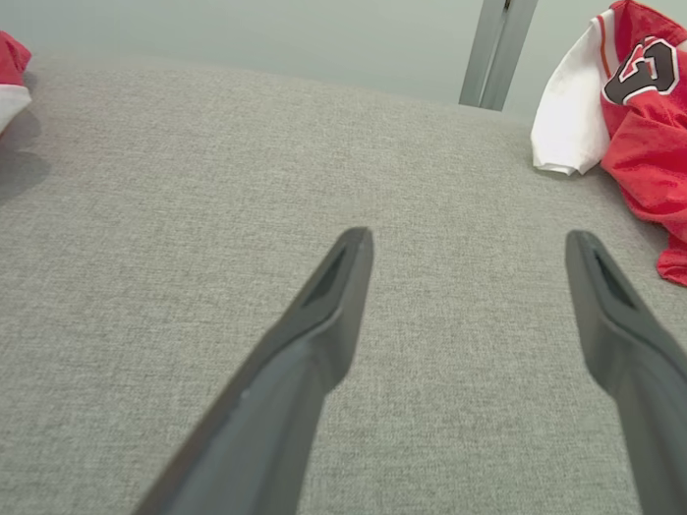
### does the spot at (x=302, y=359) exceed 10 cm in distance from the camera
no

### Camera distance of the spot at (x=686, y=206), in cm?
approximately 25.3 cm

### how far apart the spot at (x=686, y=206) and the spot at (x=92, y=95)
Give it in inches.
approximately 15.5 in

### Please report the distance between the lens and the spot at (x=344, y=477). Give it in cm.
approximately 17.5 cm

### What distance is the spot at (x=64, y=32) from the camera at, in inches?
approximately 28.2 in

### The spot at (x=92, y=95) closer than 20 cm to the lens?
no

